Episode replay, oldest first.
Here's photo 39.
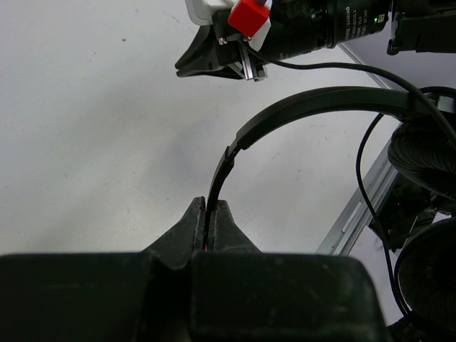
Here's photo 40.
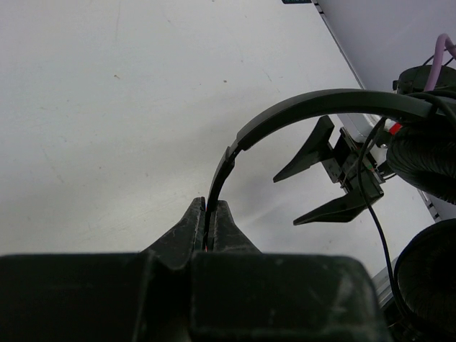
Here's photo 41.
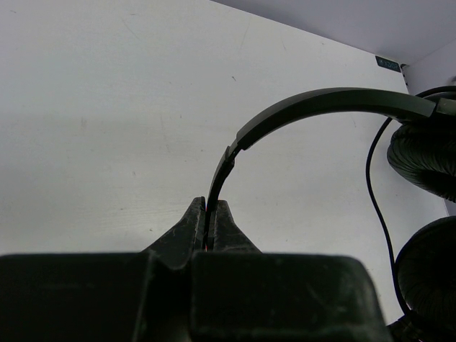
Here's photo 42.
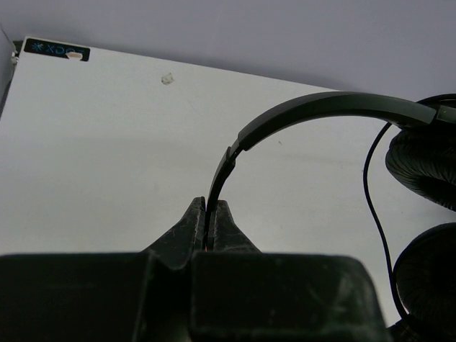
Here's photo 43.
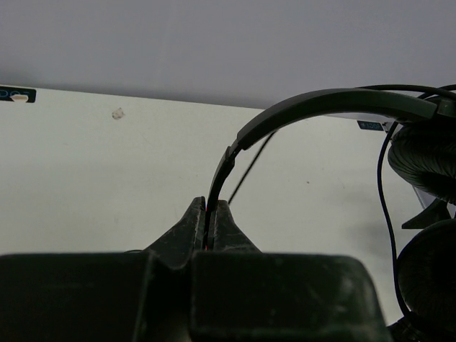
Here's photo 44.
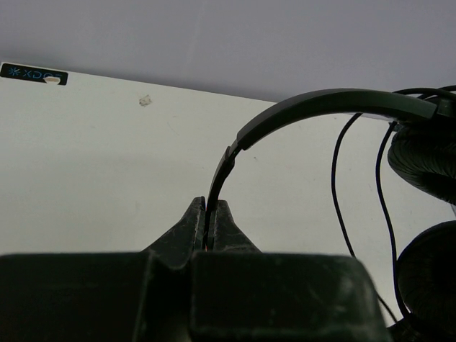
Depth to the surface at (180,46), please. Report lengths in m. 0.561 meters
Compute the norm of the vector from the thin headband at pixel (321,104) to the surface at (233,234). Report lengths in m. 0.059 meters
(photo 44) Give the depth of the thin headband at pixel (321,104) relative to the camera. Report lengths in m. 0.109 meters
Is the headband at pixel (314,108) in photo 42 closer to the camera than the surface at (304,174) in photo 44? Yes
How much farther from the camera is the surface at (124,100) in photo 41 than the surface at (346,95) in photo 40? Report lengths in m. 0.304 meters
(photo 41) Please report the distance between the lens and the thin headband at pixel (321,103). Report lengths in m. 0.110 meters
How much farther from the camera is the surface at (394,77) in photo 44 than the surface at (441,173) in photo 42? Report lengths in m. 0.580 meters
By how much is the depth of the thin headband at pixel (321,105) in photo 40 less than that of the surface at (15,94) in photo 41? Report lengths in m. 0.238 meters
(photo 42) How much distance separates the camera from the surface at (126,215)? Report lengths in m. 0.457 meters
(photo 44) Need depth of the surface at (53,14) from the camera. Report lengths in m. 0.468 meters
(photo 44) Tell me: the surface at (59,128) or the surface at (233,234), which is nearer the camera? The surface at (233,234)
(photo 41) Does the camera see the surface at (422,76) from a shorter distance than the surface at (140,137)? No
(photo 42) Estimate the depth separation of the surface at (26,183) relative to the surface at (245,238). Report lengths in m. 0.338 meters
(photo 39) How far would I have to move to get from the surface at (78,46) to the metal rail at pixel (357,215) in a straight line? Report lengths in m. 0.554 meters
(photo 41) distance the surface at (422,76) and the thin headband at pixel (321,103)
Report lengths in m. 0.957 meters
